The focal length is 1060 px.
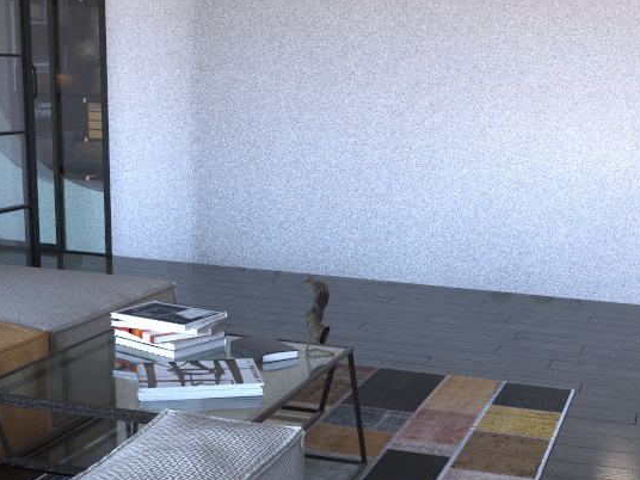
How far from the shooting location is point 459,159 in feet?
19.3

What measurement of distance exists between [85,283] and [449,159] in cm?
249

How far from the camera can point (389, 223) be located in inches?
239

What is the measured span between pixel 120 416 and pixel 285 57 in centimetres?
384

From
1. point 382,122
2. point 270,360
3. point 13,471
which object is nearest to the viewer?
point 270,360

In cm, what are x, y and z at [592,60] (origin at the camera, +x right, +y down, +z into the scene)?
(144, -95, 555)

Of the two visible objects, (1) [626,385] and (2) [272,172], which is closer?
(1) [626,385]

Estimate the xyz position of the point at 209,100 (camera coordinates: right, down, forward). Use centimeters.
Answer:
(-63, -81, 634)

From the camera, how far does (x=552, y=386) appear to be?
415 cm

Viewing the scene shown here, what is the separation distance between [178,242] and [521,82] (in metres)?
2.29

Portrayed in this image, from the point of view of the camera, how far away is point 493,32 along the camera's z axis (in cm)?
571

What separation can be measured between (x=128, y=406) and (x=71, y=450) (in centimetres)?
38

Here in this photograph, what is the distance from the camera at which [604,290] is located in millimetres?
5701

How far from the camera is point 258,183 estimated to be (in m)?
6.32

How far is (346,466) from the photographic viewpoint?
3278 mm

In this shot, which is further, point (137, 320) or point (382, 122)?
point (382, 122)

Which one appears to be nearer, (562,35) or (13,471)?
(13,471)

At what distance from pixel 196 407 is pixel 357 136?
3.64 m

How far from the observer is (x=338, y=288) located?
5.91m

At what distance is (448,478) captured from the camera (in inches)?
125

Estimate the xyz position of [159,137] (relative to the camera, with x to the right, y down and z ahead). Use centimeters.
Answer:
(-94, -60, 649)

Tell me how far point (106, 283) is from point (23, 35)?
1.92m

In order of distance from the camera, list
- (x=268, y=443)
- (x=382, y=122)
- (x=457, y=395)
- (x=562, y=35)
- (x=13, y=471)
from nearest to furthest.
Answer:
(x=268, y=443), (x=13, y=471), (x=457, y=395), (x=562, y=35), (x=382, y=122)
